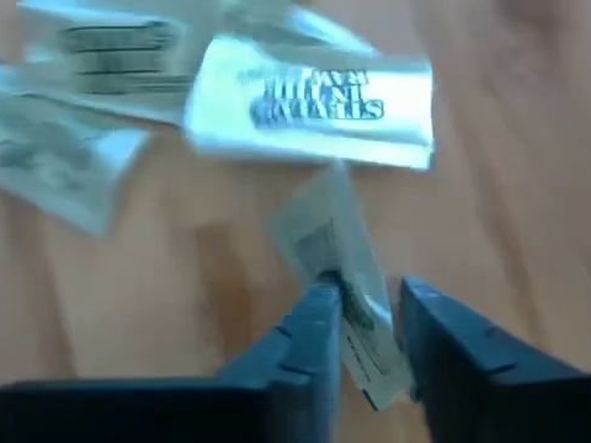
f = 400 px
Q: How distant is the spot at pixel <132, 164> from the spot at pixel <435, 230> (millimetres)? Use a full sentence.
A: The straight-line distance between the spot at pixel <435, 230> and the spot at pixel <132, 164> is 69 mm.
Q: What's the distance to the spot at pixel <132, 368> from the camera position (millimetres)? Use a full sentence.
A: The camera sees the spot at pixel <132, 368> at a depth of 93 mm.
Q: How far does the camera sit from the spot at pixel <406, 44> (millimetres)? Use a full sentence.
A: The photo places the spot at pixel <406, 44> at a depth of 87 mm.
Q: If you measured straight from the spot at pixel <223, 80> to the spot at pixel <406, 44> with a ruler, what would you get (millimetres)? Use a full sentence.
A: The vector from the spot at pixel <223, 80> to the spot at pixel <406, 44> has a length of 41 mm.
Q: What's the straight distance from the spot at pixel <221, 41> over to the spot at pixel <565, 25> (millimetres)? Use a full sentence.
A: The distance separating the spot at pixel <221, 41> and the spot at pixel <565, 25> is roughly 80 mm.
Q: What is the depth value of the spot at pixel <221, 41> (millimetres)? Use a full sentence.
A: The distance between the lens and the spot at pixel <221, 41> is 90 mm.
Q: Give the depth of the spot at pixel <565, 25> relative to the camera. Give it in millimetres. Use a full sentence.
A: Judging by eye, the spot at pixel <565, 25> is 87 mm from the camera.
